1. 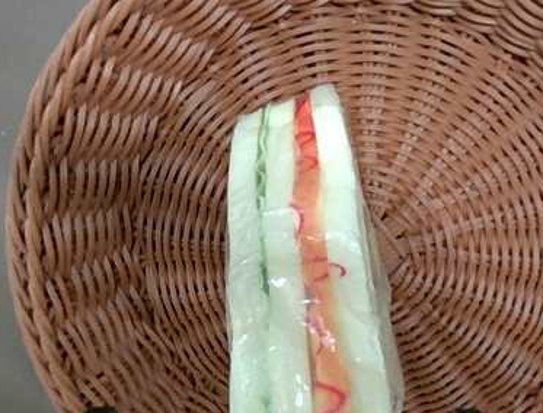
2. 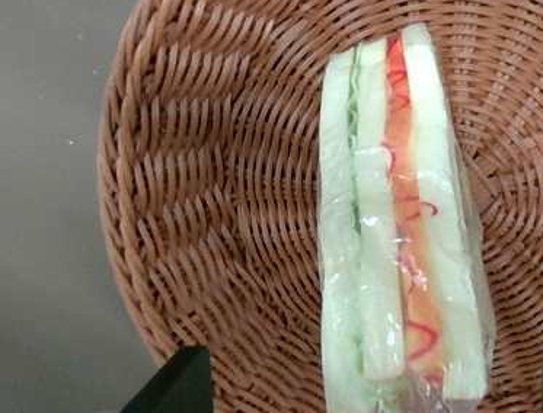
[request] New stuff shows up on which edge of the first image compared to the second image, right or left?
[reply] Right
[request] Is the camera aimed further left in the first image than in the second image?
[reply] No
